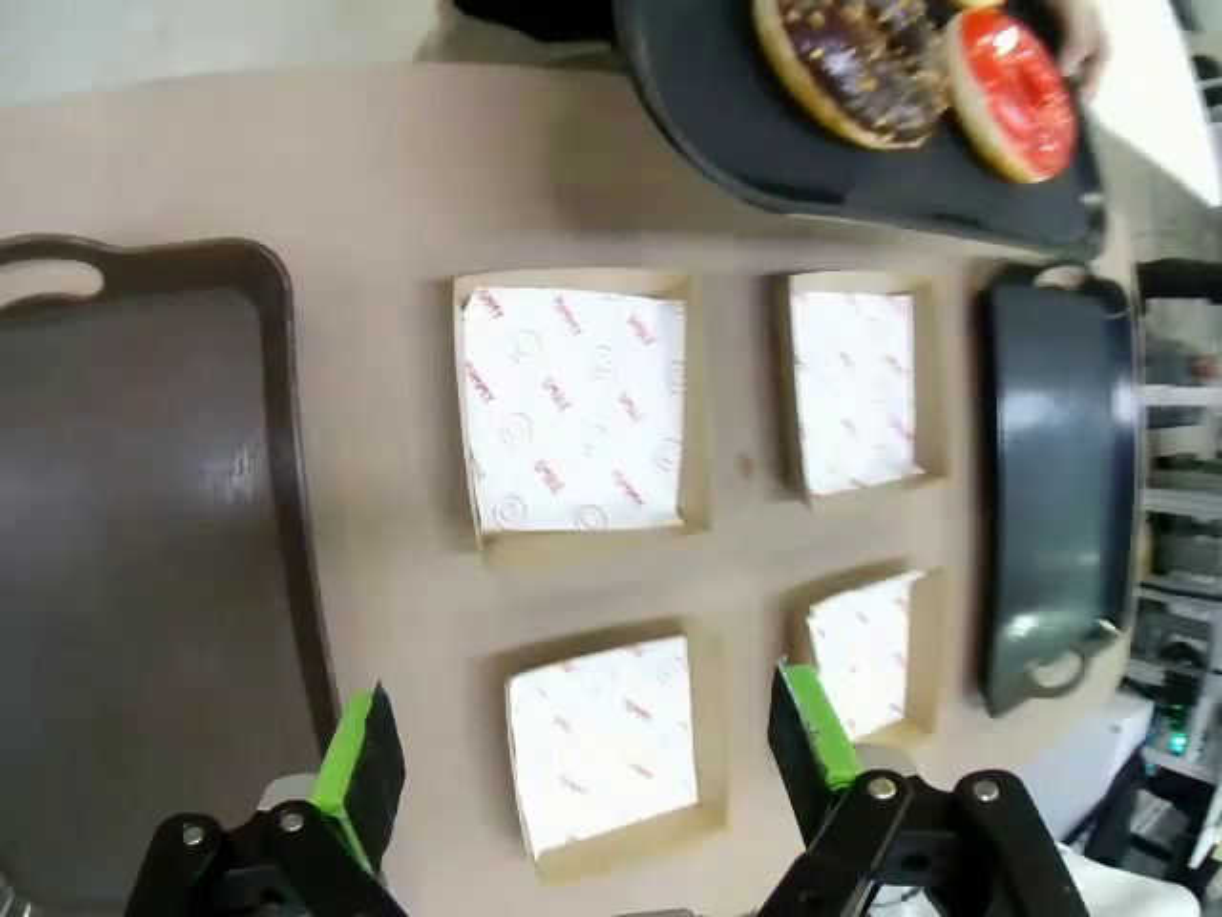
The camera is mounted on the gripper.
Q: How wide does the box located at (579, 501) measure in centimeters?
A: In reality, the box located at (579, 501) is 13.9 cm wide.
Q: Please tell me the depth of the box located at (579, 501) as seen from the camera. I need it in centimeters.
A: From the viewpoint of this photo, the box located at (579, 501) is 38.2 cm away.
